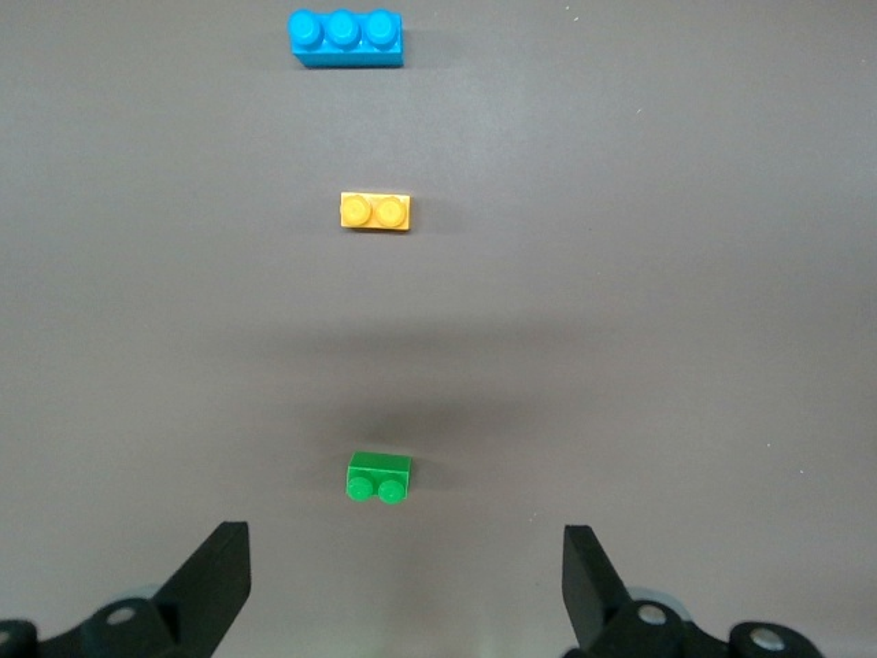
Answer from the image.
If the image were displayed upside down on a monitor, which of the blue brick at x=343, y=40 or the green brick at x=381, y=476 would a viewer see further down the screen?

the blue brick

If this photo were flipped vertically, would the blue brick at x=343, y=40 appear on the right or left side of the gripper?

left

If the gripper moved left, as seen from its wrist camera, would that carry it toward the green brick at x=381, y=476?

yes

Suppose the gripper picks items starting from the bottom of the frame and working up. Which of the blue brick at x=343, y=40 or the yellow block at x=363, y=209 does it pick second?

the blue brick

